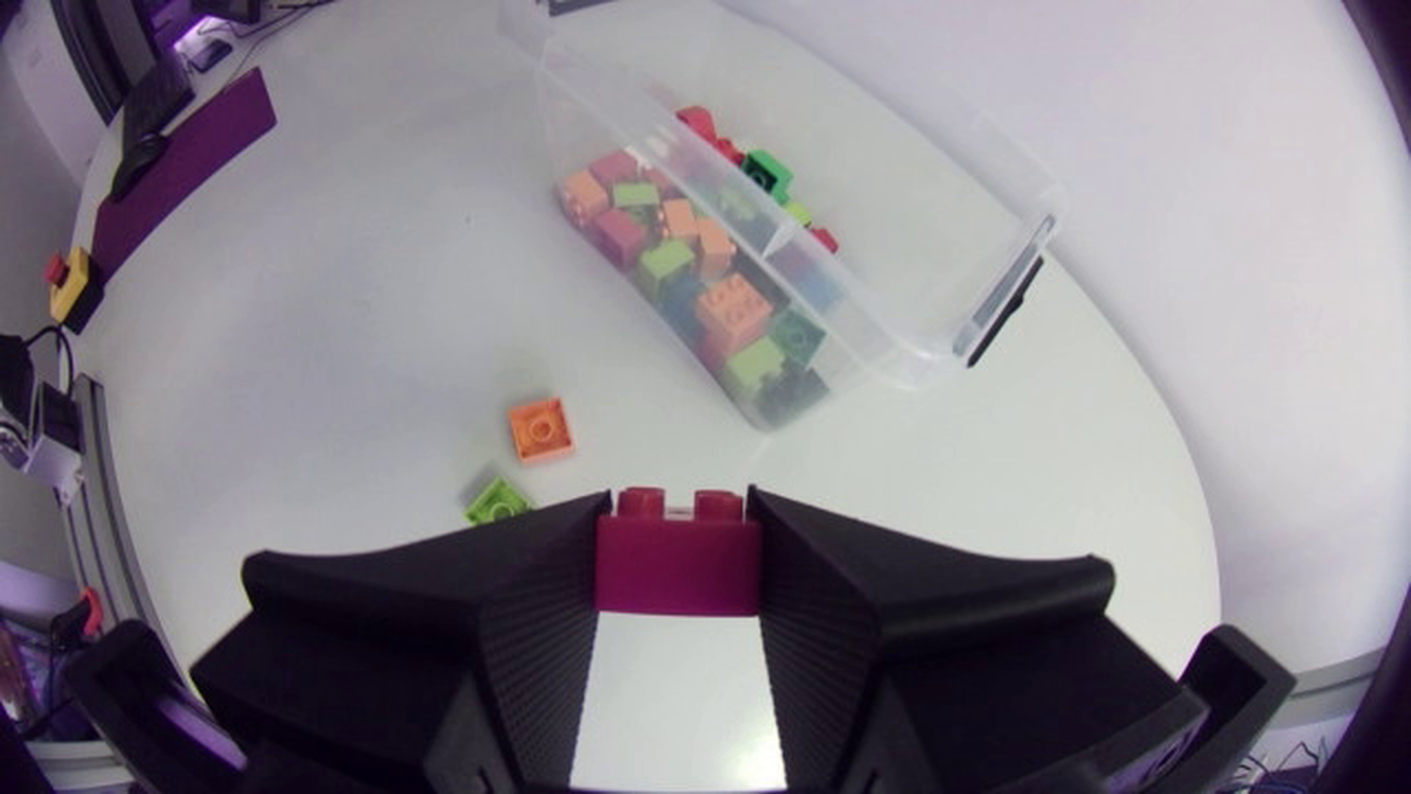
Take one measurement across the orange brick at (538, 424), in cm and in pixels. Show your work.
True span ~ 3.3 cm
Edges: (533, 402), (546, 458)
Span in the image = sqrt((546 - 533)**2 + (458 - 402)**2) = 57 px
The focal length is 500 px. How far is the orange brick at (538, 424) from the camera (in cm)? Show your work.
Depth = focal length * true span / span in the image = 500 * 3.3 / 57 = 28.9 cm
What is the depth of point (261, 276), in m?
0.306
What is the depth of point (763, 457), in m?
0.308
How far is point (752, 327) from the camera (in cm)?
23.8
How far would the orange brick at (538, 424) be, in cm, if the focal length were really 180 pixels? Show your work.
Depth = focal length * true span / span in the image = 180 * 3.3 / 57 = 10.4 cm
